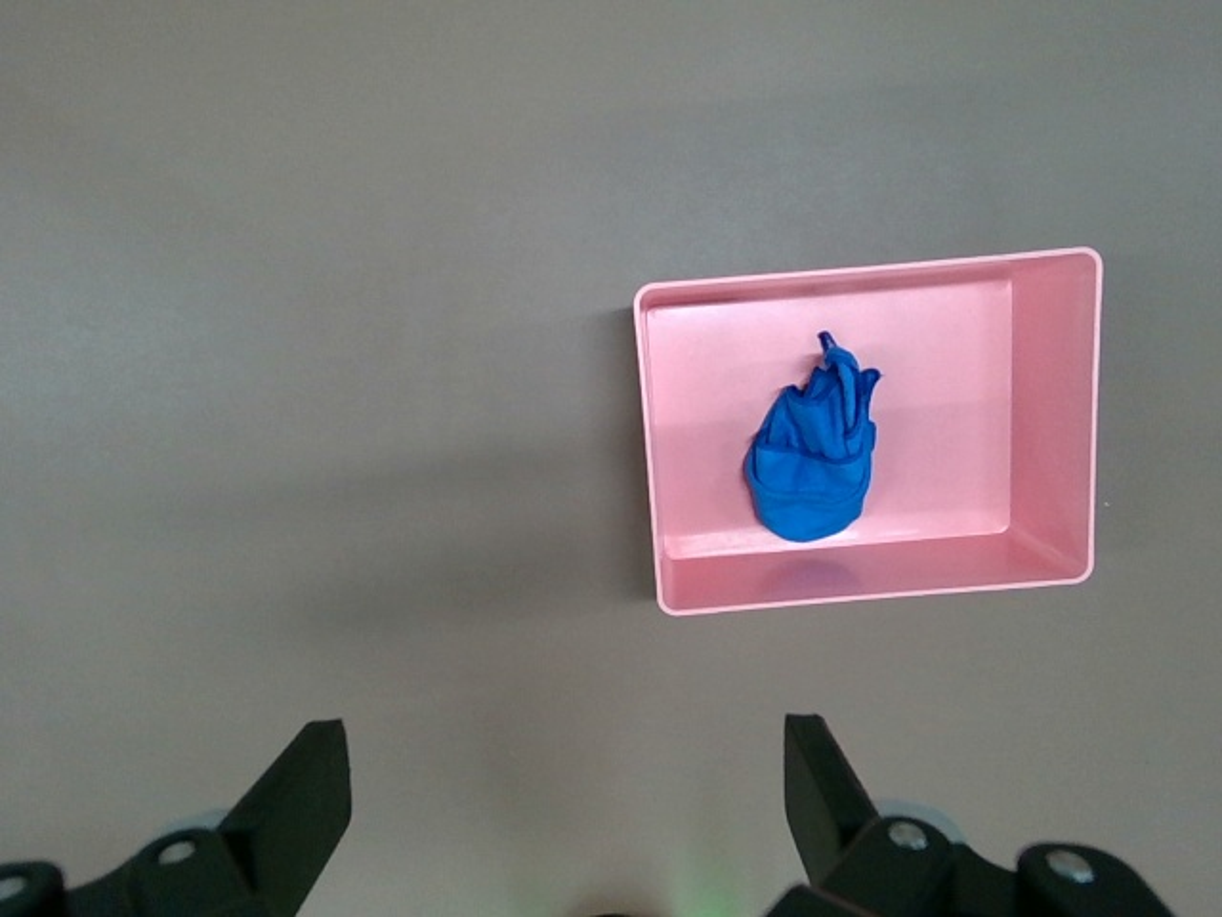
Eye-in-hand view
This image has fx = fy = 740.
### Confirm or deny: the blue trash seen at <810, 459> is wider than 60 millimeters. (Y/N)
Y

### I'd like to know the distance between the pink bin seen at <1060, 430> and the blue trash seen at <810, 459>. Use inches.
My estimate is 7.2 inches.

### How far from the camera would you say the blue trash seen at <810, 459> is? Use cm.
Looks like 59.8 centimeters.

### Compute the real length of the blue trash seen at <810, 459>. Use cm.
I'd guess 15.4 centimeters.

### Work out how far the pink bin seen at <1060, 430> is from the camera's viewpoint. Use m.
It's about 0.549 meters away.

